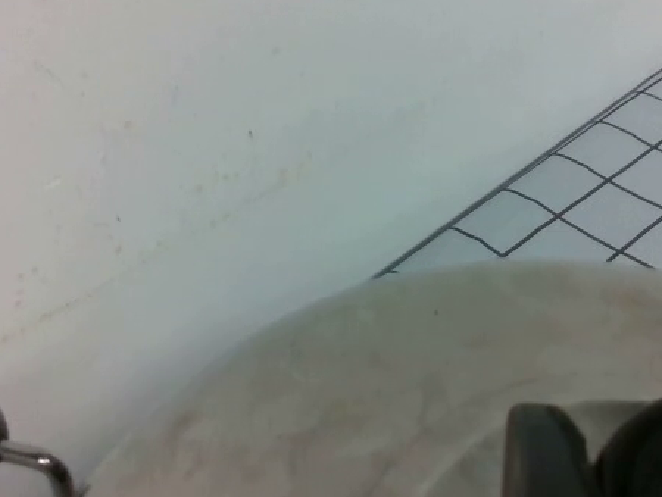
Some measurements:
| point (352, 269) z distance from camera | 51 centimeters. |
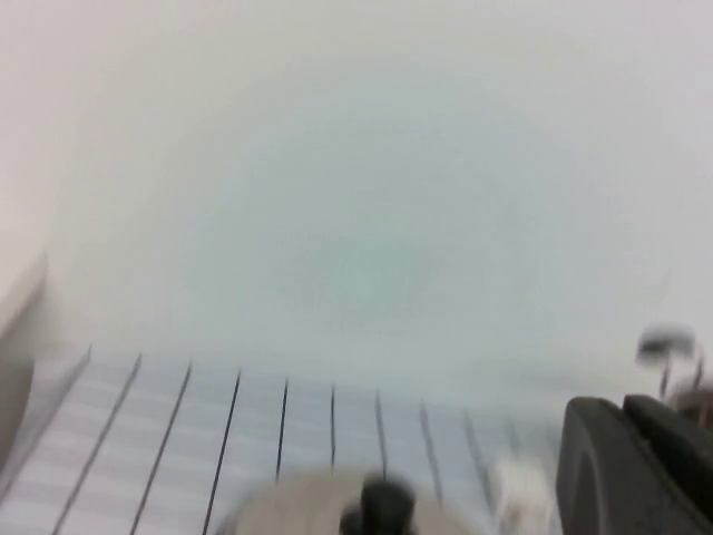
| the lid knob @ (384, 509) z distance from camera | 45 centimeters. |
